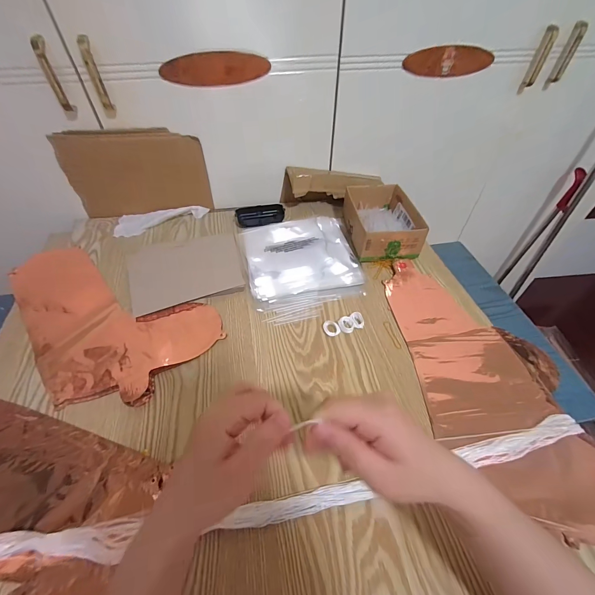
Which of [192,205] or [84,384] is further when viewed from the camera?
[192,205]

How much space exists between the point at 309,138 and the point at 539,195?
0.786 meters

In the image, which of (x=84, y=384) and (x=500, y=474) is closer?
(x=500, y=474)

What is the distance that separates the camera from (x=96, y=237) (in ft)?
2.147

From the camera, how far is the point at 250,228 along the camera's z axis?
0.669m

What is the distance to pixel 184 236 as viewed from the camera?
666mm

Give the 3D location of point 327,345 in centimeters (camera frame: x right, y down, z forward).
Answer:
(4.7, 7.6, 47.6)

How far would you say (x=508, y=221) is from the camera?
3.256 ft

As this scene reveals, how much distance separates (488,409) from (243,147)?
0.672 meters

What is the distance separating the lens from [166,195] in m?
0.710

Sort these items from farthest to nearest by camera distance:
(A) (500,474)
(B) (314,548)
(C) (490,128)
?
(C) (490,128)
(A) (500,474)
(B) (314,548)

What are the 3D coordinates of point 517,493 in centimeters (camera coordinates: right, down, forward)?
(26.3, 23.5, 35.7)

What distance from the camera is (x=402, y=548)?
312 mm

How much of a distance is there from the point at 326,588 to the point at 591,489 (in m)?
0.324

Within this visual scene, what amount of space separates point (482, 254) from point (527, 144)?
13.69 inches

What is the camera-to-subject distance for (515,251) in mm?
1072

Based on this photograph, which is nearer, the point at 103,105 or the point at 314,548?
the point at 314,548

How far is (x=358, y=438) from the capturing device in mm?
195

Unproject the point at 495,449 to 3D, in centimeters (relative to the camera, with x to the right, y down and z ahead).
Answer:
(24.4, 18.8, 36.8)

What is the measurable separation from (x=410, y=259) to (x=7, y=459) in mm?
679

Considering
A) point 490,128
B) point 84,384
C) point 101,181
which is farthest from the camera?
point 490,128

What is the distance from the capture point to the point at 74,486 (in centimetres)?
34.1

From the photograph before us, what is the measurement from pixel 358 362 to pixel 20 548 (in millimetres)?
423
